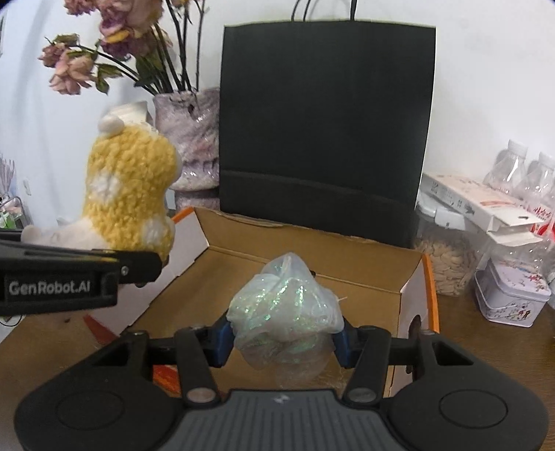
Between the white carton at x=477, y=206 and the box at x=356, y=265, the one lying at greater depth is the box.
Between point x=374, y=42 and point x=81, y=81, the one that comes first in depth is point x=374, y=42.
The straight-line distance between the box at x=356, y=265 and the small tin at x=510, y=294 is 21.7 cm.
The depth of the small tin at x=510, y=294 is 24.2 cm.
